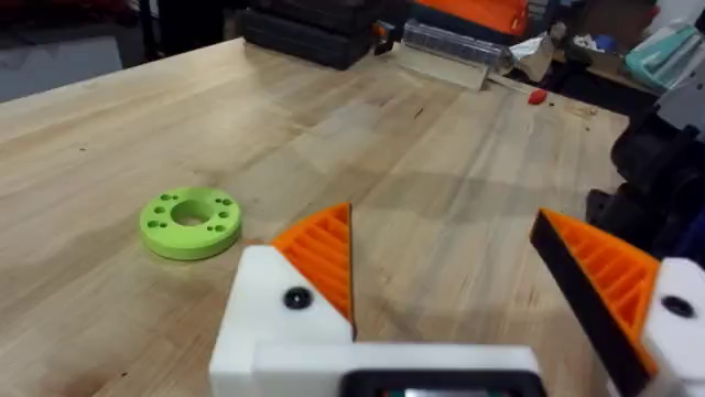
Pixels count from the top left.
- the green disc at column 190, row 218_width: 9 centimeters
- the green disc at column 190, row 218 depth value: 39 centimeters
